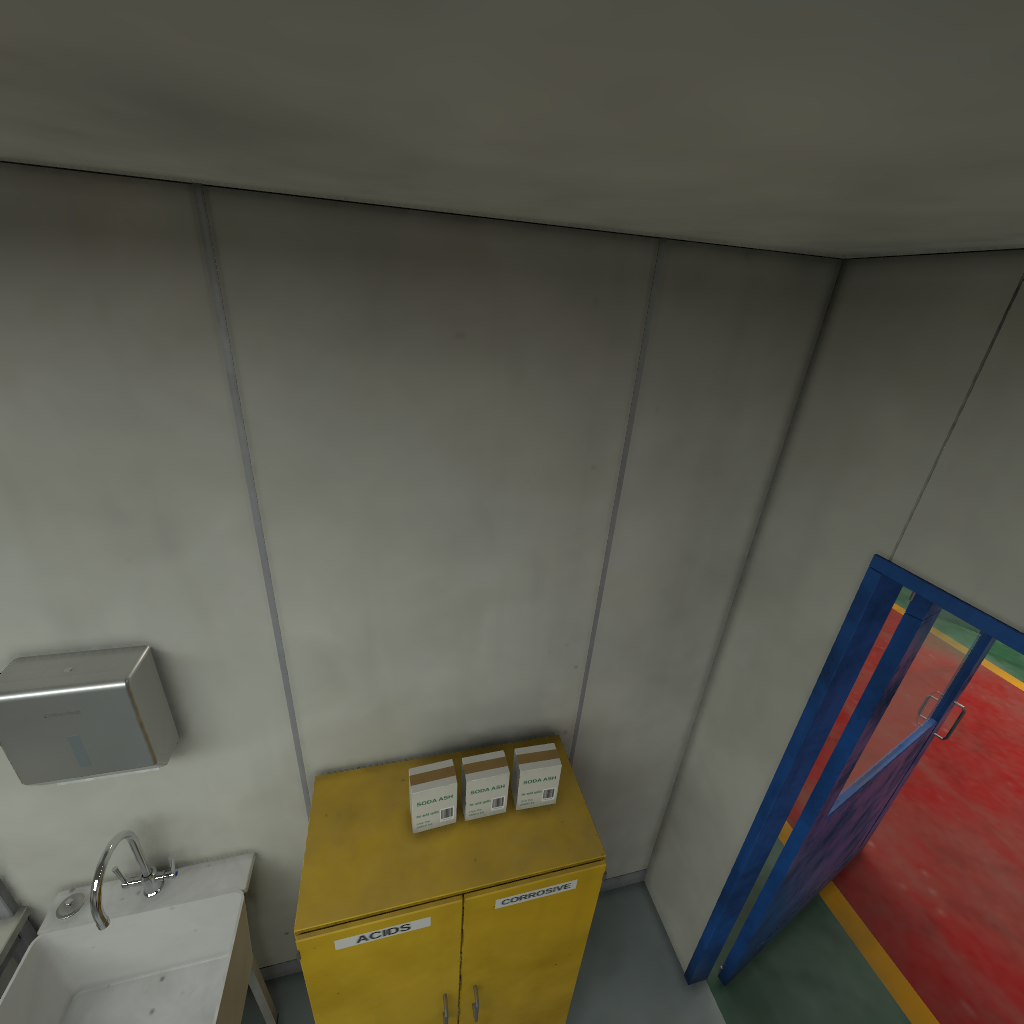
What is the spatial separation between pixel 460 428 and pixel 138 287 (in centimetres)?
67.8

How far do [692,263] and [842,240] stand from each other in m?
0.299

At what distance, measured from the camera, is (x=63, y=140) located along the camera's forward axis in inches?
24.36

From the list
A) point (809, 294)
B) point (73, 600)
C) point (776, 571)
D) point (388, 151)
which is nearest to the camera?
point (388, 151)

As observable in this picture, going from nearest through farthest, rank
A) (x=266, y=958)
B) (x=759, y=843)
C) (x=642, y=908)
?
1. (x=759, y=843)
2. (x=266, y=958)
3. (x=642, y=908)

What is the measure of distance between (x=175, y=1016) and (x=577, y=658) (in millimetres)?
1669

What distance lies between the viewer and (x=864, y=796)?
189.3cm

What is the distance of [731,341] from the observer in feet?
4.048

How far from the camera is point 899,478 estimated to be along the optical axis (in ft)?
3.616

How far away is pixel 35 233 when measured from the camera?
0.822m

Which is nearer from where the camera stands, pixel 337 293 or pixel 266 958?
pixel 337 293

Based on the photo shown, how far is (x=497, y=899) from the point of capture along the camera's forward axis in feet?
4.204

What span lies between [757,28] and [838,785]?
1927mm

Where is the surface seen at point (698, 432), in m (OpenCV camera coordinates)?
(0.530, -0.226, 1.329)

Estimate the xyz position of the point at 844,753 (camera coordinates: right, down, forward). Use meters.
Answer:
(1.012, 0.735, 1.422)

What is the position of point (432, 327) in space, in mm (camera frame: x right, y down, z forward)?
(-177, -412, 1043)

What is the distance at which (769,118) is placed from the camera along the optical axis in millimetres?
383

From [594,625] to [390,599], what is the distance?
26.32 inches

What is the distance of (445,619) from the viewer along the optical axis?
4.565 feet

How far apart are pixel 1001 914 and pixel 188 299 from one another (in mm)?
4199

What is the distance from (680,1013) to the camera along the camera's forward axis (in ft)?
6.372

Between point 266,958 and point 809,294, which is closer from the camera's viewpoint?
point 809,294

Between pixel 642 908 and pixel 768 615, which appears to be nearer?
pixel 768 615
